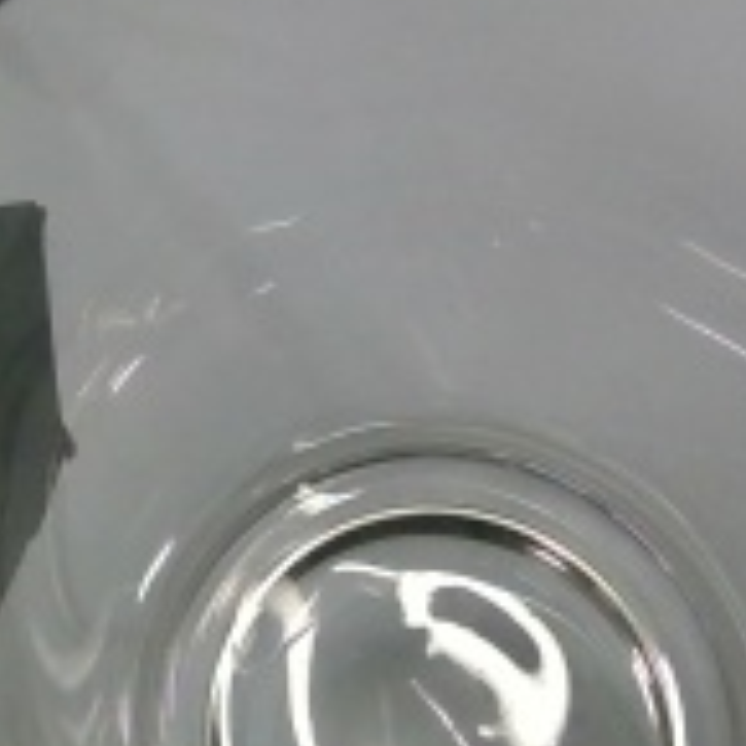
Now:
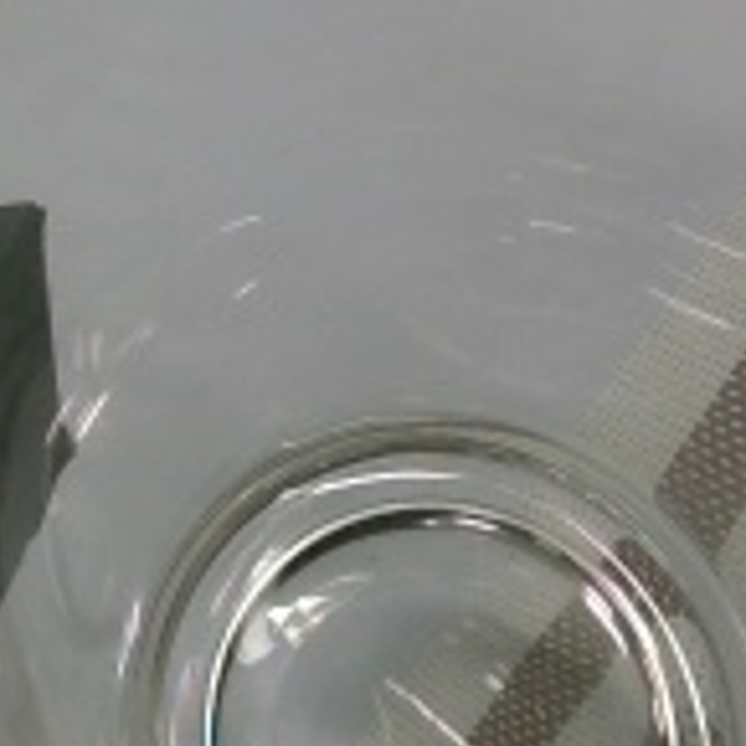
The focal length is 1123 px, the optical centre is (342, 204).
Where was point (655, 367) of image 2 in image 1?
out of view
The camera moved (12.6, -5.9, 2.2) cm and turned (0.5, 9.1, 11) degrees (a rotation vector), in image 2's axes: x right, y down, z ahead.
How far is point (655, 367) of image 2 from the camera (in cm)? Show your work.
Match in image 1: out of view, so can't triangulate
Estimated depth ≈ 13.9 cm
